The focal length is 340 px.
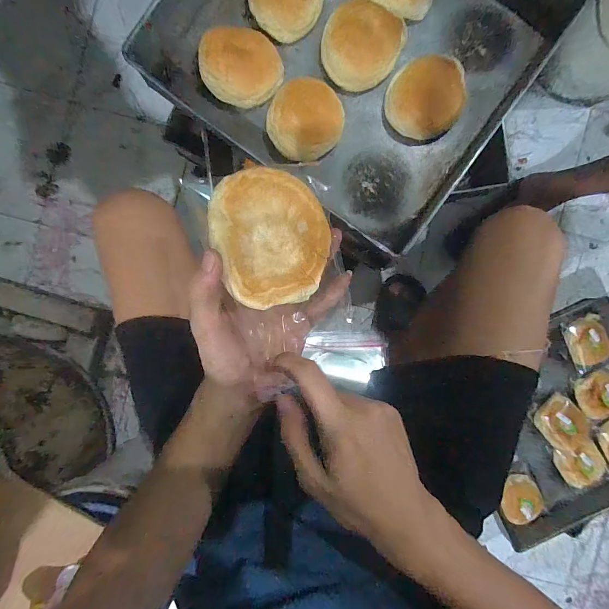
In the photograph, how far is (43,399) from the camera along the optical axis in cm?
59.8

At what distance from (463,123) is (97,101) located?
794 mm

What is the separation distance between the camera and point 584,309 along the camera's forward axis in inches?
27.66

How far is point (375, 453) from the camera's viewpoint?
22.5 cm

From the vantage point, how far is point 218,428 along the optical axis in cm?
26.2

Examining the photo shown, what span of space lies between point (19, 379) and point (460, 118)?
80.6cm

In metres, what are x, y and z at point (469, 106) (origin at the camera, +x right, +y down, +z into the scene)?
(0.217, -0.260, 0.449)

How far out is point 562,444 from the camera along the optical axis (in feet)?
2.322

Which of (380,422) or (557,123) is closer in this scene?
(380,422)

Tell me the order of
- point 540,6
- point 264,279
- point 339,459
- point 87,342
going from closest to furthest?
1. point 339,459
2. point 264,279
3. point 540,6
4. point 87,342

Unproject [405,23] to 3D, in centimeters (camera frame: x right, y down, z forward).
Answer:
(13.1, -36.5, 44.4)

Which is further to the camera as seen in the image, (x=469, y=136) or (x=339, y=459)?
(x=469, y=136)

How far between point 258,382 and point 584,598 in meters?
1.060

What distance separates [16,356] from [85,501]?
13.80 inches

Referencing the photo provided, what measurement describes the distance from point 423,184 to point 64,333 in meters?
0.758

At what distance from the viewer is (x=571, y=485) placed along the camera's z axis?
28.30 inches

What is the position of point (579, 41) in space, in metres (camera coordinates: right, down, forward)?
(0.531, -0.507, 0.660)

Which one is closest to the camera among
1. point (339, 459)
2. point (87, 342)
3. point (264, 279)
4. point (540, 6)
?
point (339, 459)

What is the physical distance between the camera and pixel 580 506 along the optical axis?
71.5cm

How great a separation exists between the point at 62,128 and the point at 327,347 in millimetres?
806

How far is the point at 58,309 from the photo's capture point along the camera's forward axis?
78.2 centimetres

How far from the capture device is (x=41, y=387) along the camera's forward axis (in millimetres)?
608

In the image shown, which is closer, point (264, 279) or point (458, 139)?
point (264, 279)
